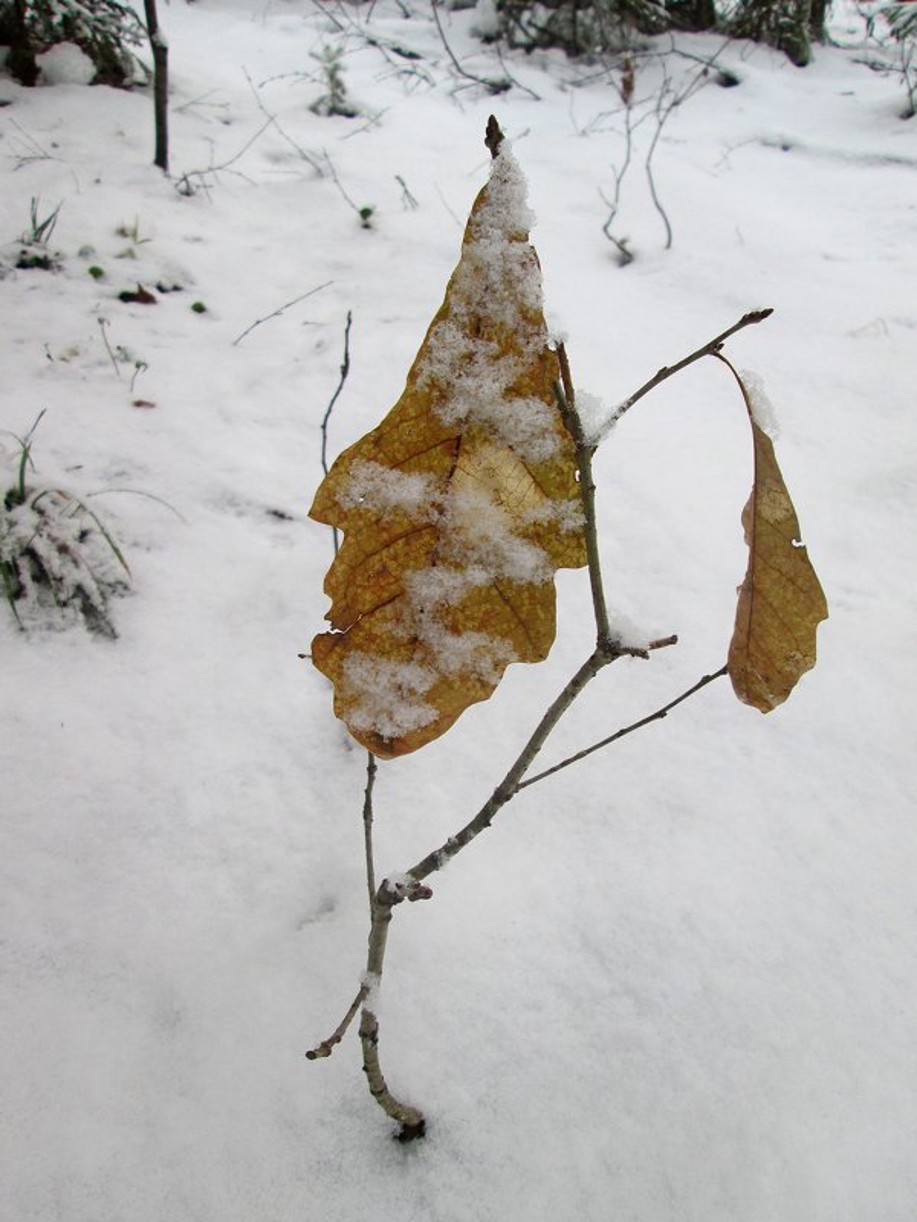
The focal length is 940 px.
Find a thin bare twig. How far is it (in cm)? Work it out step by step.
Pixel: (505, 787)
Edge pixels: (382, 1108), (497, 130)
Size in pixels = sqrt((497 - 382)^2 + (1108 - 130)^2) = 985 px
Physical size ≈ 24.5 cm
Depth = focal length * physical size / size in pixels = 940 * 24.5 / 985 = 23.4 cm
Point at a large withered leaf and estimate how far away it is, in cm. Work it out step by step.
Pixel: (453, 500)
Edge pixels: (398, 752), (508, 151)
Size in pixels = sqrt((508 - 398)^2 + (752 - 151)^2) = 611 px
Physical size ≈ 12.3 cm
Depth = focal length * physical size / size in pixels = 940 * 12.3 / 611 = 18.9 cm
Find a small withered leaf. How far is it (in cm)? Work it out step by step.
Pixel: (772, 588)
Edge pixels: (726, 362), (775, 704)
Size in pixels = sqrt((775 - 726)^2 + (704 - 362)^2) = 345 px
Physical size ≈ 7.3 cm
Depth = focal length * physical size / size in pixels = 940 * 7.3 / 345 = 19.9 cm
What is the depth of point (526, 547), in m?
0.19
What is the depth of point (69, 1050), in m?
0.28
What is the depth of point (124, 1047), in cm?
28.1
